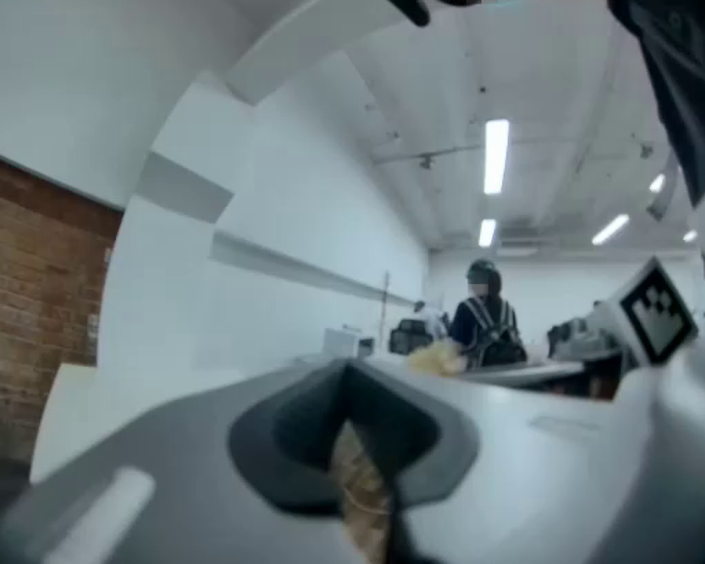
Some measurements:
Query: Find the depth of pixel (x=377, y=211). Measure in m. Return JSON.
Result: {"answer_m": 2.420}
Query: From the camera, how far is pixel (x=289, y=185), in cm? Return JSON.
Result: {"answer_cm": 123.4}
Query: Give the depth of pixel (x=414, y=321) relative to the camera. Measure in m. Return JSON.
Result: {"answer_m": 2.300}
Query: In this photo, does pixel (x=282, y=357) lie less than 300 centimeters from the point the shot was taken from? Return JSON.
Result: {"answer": true}
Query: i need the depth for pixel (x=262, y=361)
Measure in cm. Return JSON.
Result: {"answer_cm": 131.7}
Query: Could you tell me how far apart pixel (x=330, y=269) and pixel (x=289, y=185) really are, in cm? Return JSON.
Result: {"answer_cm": 73.2}
